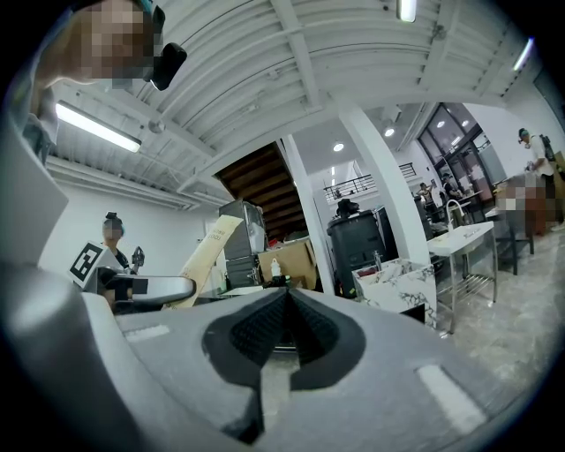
The spot at <363, 204> closer than 3 metres to the lens? No
What distance is the spot at <325, 257> from the camera at? 1.43 metres
The spot at <181, 130> or the spot at <207, 228>: which one is nearer the camera? The spot at <181, 130>
